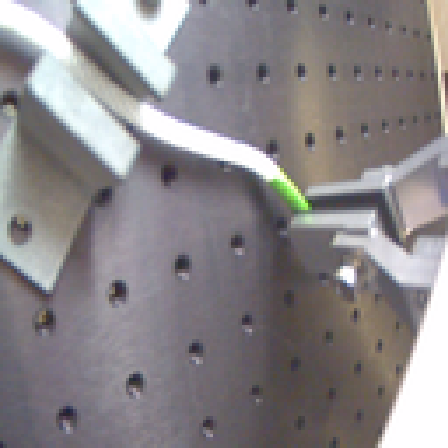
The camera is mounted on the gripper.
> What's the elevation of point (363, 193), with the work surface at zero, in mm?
44
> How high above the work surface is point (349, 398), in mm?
0
